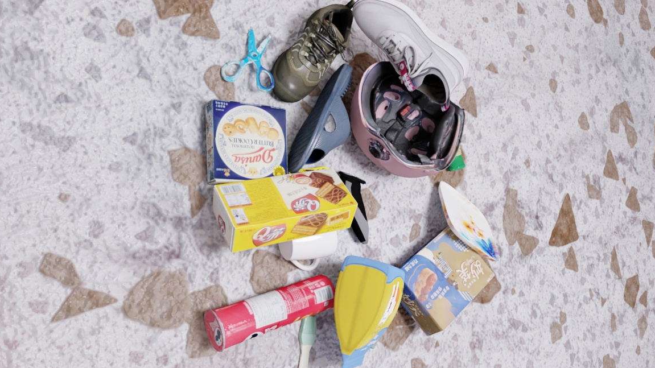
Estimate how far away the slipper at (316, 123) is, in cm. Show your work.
Opposite edges: (351, 67), (289, 172)
True size across the line of sight ≈ 23.7 cm
Size in the image = √((351 − 289)² + (172 − 67)²) = 122 px
Focal length ≈ 520 px
Depth = focal length × true size ÷ size in the image = 520 × 23.7 ÷ 122 = 101.0 cm
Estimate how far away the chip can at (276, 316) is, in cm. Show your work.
Opposite edges: (206, 333), (334, 292)
True size across the line of sight ≈ 23.8 cm
Size in the image = √((334 − 206)² + (333 − 292)²) = 134 px
Depth = focal length × true size ÷ size in the image = 520 × 23.8 ÷ 134 = 92.4 cm
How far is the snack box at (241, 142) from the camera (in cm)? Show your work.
Opposite edges: (235, 101), (235, 181)
True size across the line of sight ≈ 14.4 cm
Size in the image = 181 − 101 = 80 px
Depth = focal length × true size ÷ size in the image = 520 × 14.4 ÷ 80 = 93.6 cm
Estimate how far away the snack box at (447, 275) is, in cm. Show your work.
Opposite edges: (474, 251), (411, 317)
True size across the line of sight ≈ 20.0 cm
Size in the image = √((474 − 411)² + (317 − 251)²) = 91 px
Depth = focal length × true size ÷ size in the image = 520 × 20.0 ÷ 91 = 114.3 cm
